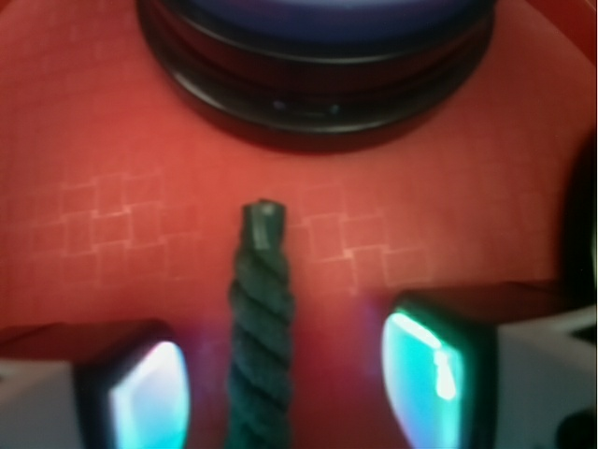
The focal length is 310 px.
Q: Can you tell how far the purple button seen at (318, 56) is from the camera?
Options: 2.2 inches | 3.4 inches | 1.4 inches
A: 2.2 inches
Q: Can you tell how far the spot at pixel (565, 125) is from the camera?
Options: 10.9 inches | 3.0 inches | 20.6 inches | 5.7 inches
A: 3.0 inches
Q: Can you tell how far the spot at pixel (89, 65) is from the camera?
Options: 3.2 inches | 0.8 inches | 1.6 inches | 6.3 inches
A: 3.2 inches
Q: Can you tell how far the spot at pixel (218, 178) is from the camera?
Options: 6.2 inches | 3.0 inches
A: 3.0 inches
